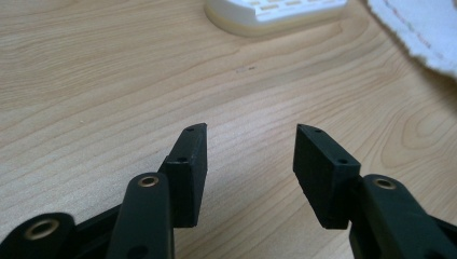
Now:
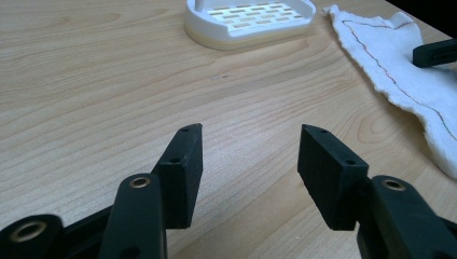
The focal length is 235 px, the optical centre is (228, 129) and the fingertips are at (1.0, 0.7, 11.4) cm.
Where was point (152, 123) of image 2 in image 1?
[173, 125]
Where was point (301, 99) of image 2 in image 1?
[336, 96]
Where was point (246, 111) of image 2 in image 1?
[276, 110]
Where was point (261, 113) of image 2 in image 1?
[293, 113]
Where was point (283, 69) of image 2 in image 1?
[316, 59]
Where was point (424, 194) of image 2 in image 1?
out of view
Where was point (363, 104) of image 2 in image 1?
[407, 100]
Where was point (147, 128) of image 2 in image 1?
[166, 131]
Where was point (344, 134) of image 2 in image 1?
[386, 138]
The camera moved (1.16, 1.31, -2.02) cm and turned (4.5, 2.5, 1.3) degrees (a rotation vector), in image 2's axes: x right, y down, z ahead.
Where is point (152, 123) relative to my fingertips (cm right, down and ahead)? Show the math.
Same point in image 1: (173, 125)
Lens distortion: small
Without the rotation = (173, 125) rotated by (-4.5, -2.5, -1.3) degrees = (162, 145)
Parallax in y = 145 - 123 = 22 px
Pixels from centre = 145 - 129 = 16 px
Depth = (focal length * move down - pixels from centre * move ahead) / parallax = (235 * 1.31 - 16 * (-2.02)) / 22 = (307.85 - (-32.32)) / 22 = 340.17 / 22 = 15.5 cm
Right of the camera = (x - centre x) * depth / focal length = (152 - 228) * 15.5 / 235 = -5.0 cm
Down from the camera = (y - centre y) * depth / focal length = (123 - 129) * 15.5 / 235 = -0.4 cm
Offset = (right, down, depth) - fingertips = (-5.0, -0.4, 15.5) - (1.0, 0.7, 11.4) = (-6.0, -1.1, 4.1) cm
If I closed now, would that point be between the fingertips? no
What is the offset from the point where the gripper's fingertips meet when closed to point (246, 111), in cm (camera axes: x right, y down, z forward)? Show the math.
Same point in image 1: (276, 110)
Lens distortion: small
Without the rotation = (276, 110) rotated by (-4.5, -2.5, -1.3) degrees = (265, 128)
Parallax in x = 265 - 246 = 19 px
Pixels from centre = 265 - 228 = 37 px
Depth = (focal length * move right - pixels from centre * move ahead) / parallax = (235 * 1.16 - 37 * (-2.02)) / 19 = (272.6 - (-74.74)) / 19 = 347.34 / 19 = 18.3 cm
Right of the camera = (x - centre x) * depth / focal length = (246 - 228) * 18.3 / 235 = 1.4 cm
Down from the camera = (y - centre y) * depth / focal length = (111 - 129) * 18.3 / 235 = -1.4 cm
Offset = (right, down, depth) - fingertips = (1.4, -1.4, 18.3) - (1.0, 0.7, 11.4) = (0.4, -2.1, 6.9) cm
If I closed now, would that point be between the fingertips? no
